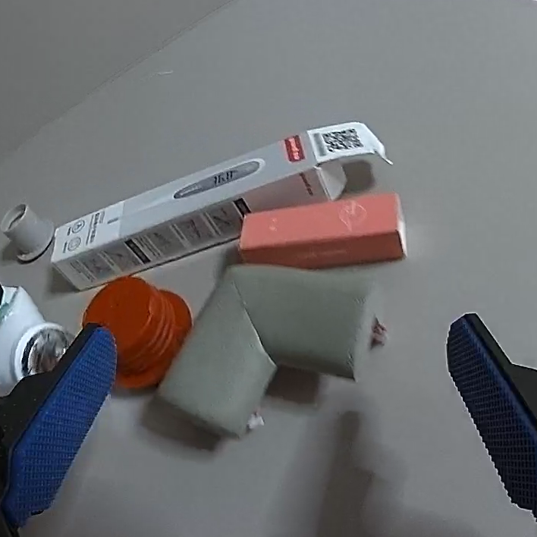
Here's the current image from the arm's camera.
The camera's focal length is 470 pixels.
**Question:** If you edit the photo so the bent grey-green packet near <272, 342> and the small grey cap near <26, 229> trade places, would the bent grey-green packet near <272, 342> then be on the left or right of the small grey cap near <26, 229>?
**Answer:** left

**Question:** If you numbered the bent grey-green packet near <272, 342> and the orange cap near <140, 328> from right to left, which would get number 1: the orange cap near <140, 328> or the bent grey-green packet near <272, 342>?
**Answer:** the bent grey-green packet

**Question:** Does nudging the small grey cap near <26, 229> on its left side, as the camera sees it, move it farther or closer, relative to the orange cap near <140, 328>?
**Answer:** closer

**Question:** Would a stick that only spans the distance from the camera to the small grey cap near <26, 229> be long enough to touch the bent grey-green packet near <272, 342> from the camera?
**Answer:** yes

